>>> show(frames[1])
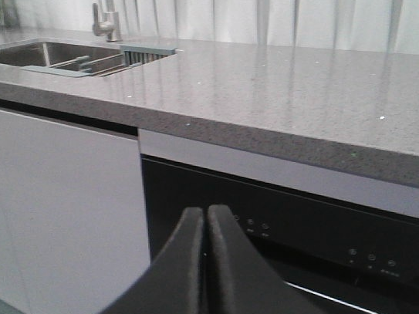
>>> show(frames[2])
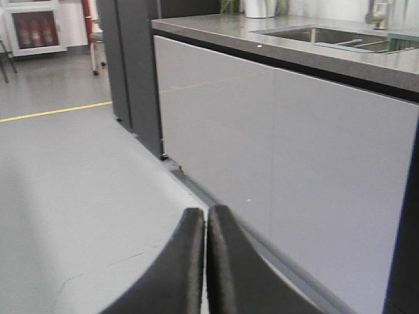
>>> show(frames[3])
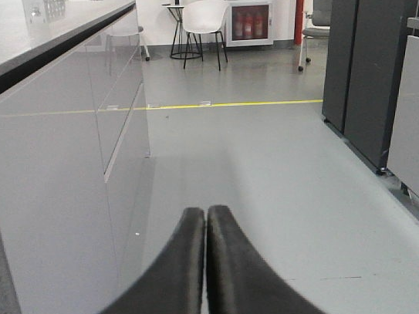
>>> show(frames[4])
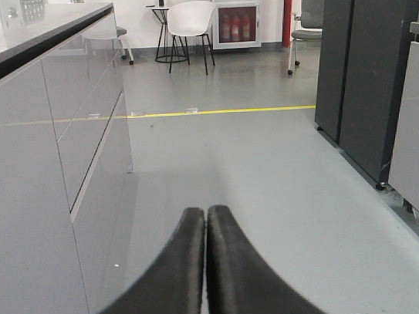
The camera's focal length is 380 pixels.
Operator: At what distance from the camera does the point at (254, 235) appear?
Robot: around 1.637m
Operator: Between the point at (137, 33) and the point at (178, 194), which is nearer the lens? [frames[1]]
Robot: the point at (178, 194)
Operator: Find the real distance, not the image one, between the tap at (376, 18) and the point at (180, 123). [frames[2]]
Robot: around 0.987m
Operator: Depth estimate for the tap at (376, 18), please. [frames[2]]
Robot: around 1.358m
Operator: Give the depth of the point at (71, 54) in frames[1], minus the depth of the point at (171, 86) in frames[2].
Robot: -0.574m
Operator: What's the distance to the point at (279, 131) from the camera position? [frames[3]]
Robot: around 2.699m
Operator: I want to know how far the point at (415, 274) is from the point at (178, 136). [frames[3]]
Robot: around 1.676m
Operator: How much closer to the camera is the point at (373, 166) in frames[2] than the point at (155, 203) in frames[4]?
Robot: 0.922m
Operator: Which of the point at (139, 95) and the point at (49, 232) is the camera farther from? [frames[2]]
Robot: the point at (139, 95)
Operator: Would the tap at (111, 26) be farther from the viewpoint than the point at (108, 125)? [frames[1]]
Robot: yes
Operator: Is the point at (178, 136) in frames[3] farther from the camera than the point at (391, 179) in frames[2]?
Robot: yes
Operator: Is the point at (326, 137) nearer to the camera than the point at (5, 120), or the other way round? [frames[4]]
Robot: the point at (5, 120)
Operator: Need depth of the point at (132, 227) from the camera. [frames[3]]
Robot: around 1.721m
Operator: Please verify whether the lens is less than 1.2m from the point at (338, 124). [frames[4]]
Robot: no
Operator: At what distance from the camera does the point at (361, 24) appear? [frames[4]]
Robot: around 1.945m
